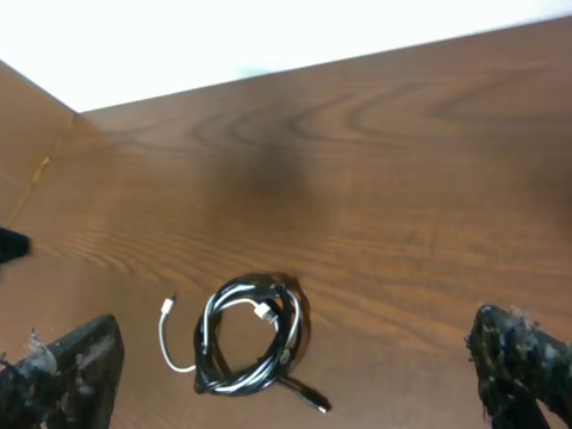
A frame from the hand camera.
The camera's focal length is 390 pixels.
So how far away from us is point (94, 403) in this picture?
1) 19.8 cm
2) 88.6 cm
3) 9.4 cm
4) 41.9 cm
3
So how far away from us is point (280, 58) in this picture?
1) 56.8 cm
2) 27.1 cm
1
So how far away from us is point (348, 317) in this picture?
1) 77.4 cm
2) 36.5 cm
2
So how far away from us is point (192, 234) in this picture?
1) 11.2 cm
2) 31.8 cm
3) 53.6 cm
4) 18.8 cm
3
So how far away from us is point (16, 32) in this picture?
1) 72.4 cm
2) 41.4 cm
1
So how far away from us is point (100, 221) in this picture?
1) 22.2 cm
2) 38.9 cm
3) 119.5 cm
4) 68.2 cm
4
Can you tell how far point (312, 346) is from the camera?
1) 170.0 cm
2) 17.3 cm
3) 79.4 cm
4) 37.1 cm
4
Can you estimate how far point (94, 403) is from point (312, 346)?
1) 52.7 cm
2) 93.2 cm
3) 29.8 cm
3
